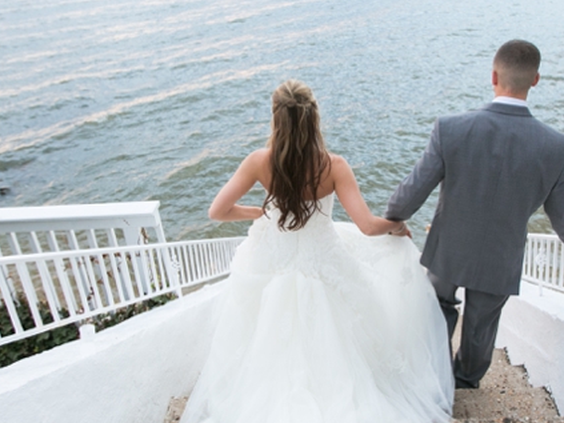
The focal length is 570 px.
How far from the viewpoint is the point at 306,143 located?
2982 mm

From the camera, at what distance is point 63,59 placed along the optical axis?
2150 cm

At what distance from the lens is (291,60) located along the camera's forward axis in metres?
20.2

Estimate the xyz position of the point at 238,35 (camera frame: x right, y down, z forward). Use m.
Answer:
(-1.82, -7.56, 24.18)

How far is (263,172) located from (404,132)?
11571mm

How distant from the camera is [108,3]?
33.8 metres

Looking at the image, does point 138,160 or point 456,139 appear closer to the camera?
point 456,139

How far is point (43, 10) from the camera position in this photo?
106 ft

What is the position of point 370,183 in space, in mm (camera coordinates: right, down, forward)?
(1903, -613, 11921)

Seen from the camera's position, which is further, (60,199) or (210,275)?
(60,199)

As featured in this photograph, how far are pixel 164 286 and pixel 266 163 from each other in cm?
329

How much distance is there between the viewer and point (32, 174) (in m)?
13.2

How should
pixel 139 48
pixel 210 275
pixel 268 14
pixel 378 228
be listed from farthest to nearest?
pixel 268 14, pixel 139 48, pixel 210 275, pixel 378 228

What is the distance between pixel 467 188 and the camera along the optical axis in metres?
3.06

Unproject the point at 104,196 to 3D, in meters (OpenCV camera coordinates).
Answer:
(-3.68, -0.34, 12.34)

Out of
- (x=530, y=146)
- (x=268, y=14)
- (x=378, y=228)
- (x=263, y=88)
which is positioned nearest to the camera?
(x=530, y=146)

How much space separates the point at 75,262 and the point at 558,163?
3.08 meters

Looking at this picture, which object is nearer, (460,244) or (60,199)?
(460,244)

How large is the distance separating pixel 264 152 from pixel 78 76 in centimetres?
1798

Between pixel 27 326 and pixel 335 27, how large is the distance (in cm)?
2267

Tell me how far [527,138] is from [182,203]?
9820 millimetres

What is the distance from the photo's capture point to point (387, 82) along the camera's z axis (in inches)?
699

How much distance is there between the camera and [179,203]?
12078mm
